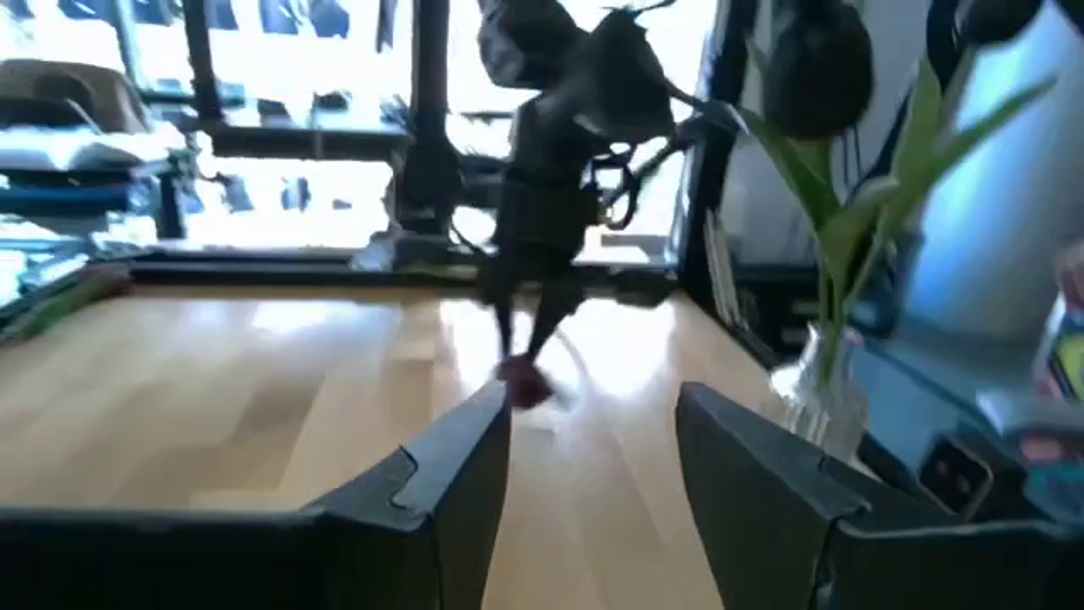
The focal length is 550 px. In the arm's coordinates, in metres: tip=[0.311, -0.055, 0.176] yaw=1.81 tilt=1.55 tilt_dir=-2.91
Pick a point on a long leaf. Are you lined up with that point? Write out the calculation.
Long leaf: pixel (818, 200)
Where the gripper would land if lowered vertically: below the picture
Error right in the picture ≈ 0.107 m
Error up in the picture ≈ 0.143 m
Picture right, in the arm's axes = (cos(yaw), sin(yaw)) = (cos(1.81), sin(1.81)) = (-0.237, 0.972)
Picture up, in the arm's axes = (-sin(yaw), cos(yaw)) = (-0.972, -0.237)
Move = error right × picture right + error up × picture up = 0.107 × (-0.237, 0.972) + 0.143 × (-0.972, -0.237) = (-0.164, 0.070) m
Target = tip + move = (0.311, -0.055) + (-0.164, 0.070) = (0.147, 0.015) m
Length of the move = √((-0.164)² + 0.070²) = 0.178 m
Lined up (within 0.02 m)? 0.178 ≥ 0.02, so no
